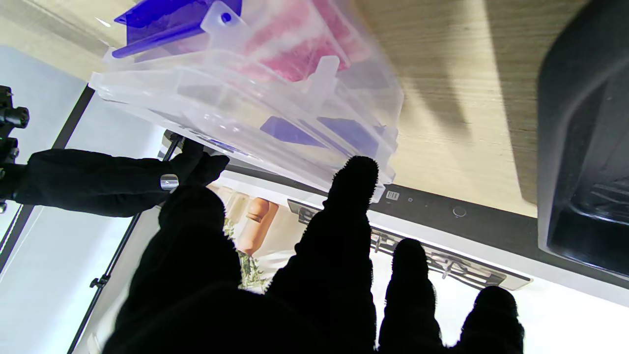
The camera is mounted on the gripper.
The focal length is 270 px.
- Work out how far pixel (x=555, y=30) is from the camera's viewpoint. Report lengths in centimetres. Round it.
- Approximately 11 cm
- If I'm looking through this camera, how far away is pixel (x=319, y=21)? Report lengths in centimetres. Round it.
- Approximately 12 cm
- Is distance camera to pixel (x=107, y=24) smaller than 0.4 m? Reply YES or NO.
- YES
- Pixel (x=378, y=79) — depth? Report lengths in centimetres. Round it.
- Approximately 16 cm
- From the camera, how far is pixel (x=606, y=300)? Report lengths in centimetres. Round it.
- Approximately 37 cm
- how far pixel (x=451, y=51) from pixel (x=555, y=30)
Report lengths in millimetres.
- Approximately 43 mm
